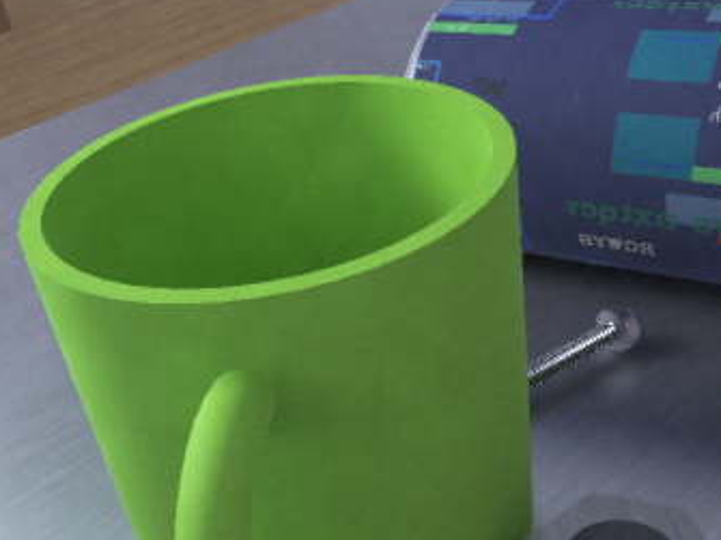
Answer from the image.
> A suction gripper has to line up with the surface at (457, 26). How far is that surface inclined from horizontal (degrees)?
24°
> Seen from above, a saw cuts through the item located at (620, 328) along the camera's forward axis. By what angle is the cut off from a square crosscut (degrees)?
33°
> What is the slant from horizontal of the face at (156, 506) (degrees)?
89°
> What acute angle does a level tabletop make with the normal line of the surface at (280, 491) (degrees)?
0°
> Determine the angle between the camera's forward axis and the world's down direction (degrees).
60°
